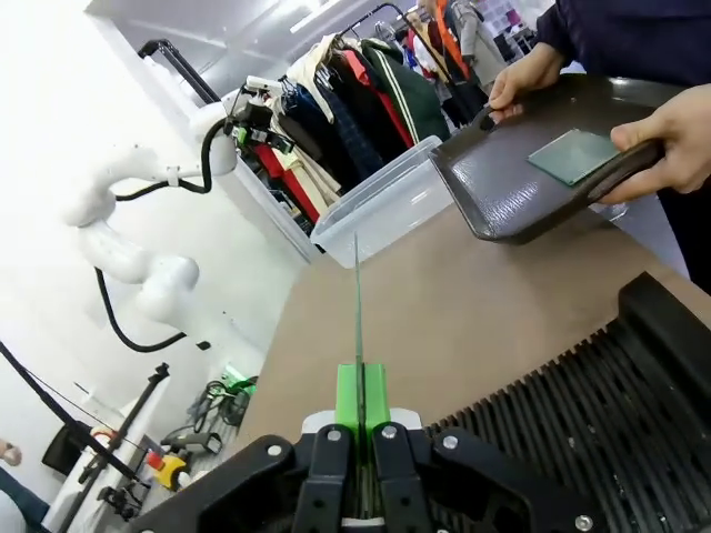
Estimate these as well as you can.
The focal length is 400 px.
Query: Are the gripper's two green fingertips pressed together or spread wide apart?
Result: They are pressed together.
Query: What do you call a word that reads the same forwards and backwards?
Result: A palindrome
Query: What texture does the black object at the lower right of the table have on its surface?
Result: It has a row of parallel raised ridges with grooves between them.
Query: Camera-to-point [508, 470] range (cm)? Round it.
Result: 9
Query: Range to point [449, 409] (cm)? Round it.
Result: 35
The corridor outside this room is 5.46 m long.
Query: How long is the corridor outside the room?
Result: 5.46 m
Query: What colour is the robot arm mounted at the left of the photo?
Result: White, with black cables
Query: Which is nearer to the camera, would you say: the rack at [594, 434] or point [582, 123]?
Result: rack at [594, 434]
Query: I need to know which of point [269, 197] and point [173, 128] is farther from the camera.
Result: point [269, 197]
